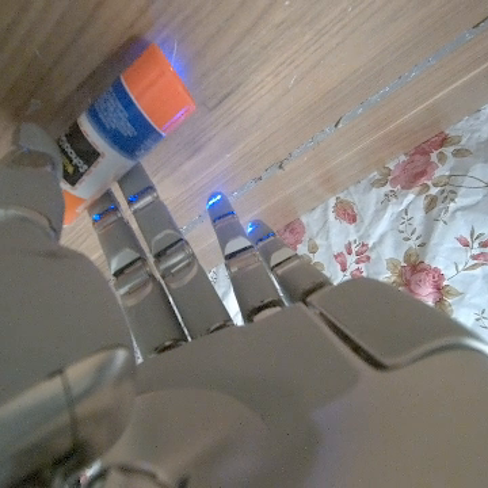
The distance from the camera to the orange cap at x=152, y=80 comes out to 0.104 meters.
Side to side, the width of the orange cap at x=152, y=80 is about 0.016 meters.
